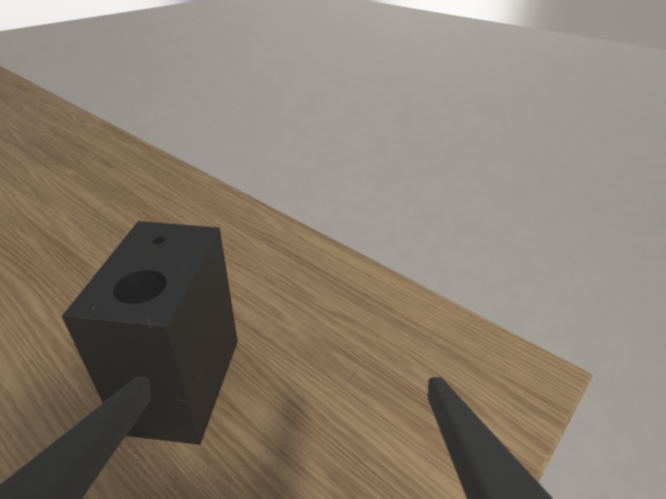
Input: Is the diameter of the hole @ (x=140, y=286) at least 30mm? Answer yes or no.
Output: no
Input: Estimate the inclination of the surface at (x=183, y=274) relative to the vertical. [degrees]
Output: 90
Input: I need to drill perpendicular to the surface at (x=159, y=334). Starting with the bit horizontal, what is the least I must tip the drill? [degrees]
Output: 0
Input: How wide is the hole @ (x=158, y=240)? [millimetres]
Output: 5
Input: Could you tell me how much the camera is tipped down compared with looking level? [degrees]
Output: 37
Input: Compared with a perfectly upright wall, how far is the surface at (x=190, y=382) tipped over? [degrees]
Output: 0
